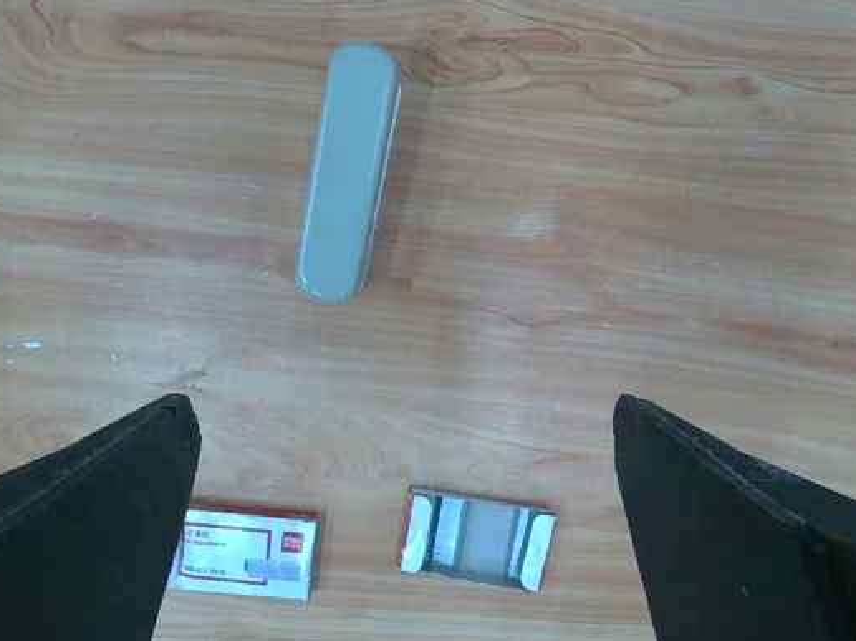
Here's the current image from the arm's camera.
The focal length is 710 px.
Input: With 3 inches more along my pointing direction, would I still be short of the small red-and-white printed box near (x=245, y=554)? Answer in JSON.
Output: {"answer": false}
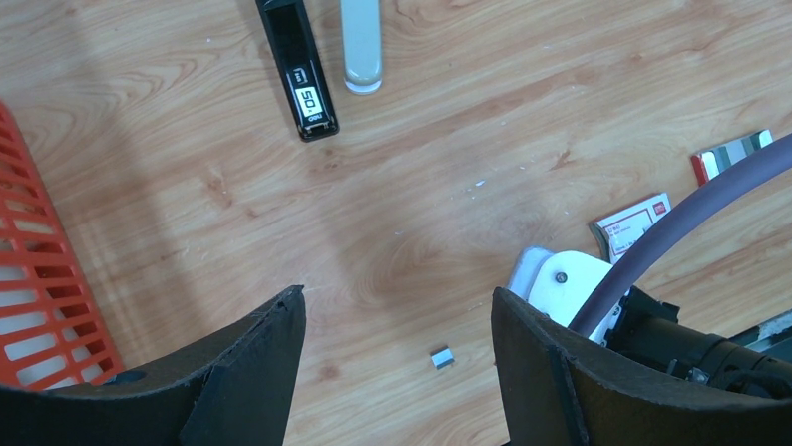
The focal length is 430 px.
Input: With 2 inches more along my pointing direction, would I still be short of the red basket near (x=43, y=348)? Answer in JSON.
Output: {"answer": false}
